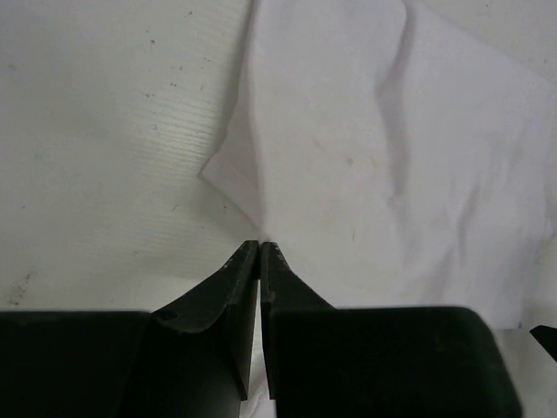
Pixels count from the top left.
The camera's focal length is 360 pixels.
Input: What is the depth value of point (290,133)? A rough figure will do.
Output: 9 inches
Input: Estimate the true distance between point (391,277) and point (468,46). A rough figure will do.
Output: 8 inches
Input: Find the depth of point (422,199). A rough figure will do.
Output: 11 inches
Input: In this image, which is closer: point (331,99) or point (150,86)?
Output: Point (150,86)
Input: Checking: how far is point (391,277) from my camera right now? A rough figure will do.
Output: 11 inches
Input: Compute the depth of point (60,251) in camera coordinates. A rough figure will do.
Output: 7 inches
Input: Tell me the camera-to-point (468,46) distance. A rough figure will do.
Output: 12 inches
